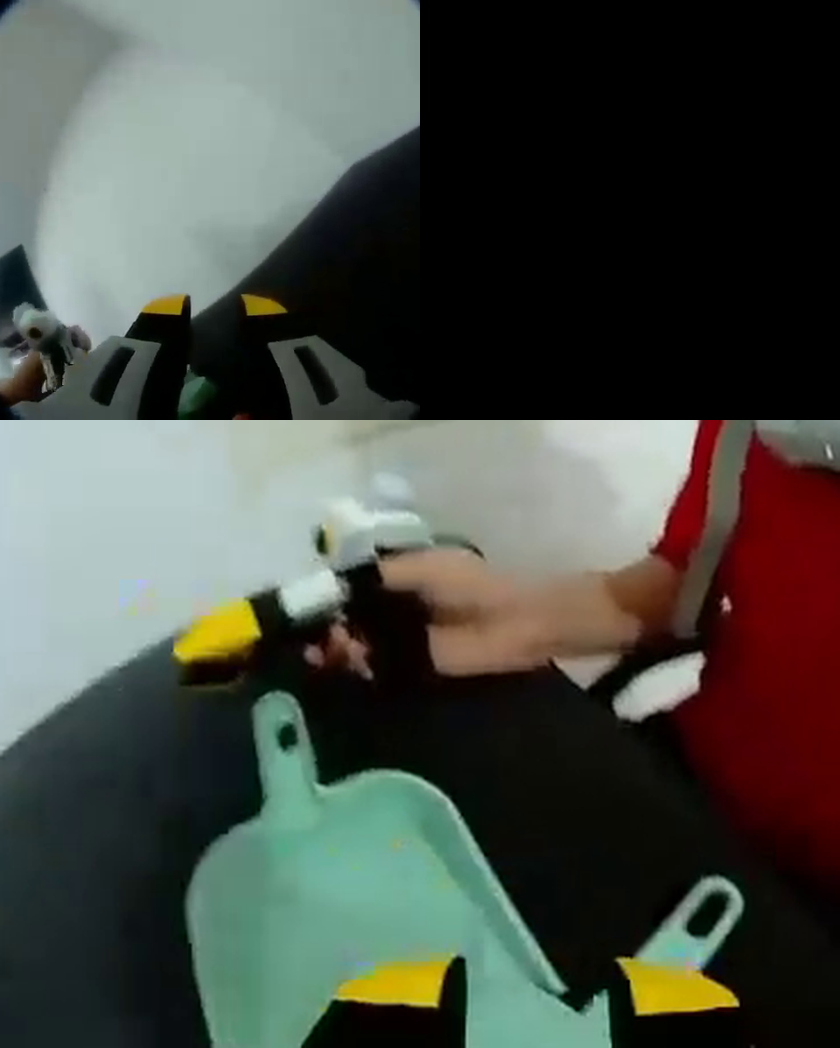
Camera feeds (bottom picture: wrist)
Say whether the matching dustpan at (338, 895) sits closer to the lens than the spot at (170, 709) does. (yes/no) -> yes
The spot at (170, 709) from the matching dustpan at (338, 895), distance? Give it in centimetres. -> about 28.5cm
Estimate depth: the spot at (651, 428). Give it in centimetres. -> about 57.9cm
Is distance camera to the spot at (381, 472) smaller than 40cm? (yes/no) -> no
So how far away from us is the spot at (161, 555) in this picture? Give it in centimetres. -> about 50.1cm
The spot at (625, 477) is how far from the camera? Give it in centimetres. -> about 63.3cm
how far away is the spot at (830, 730) from the camera in this shot
Give it in centimetres. -> about 22.7cm
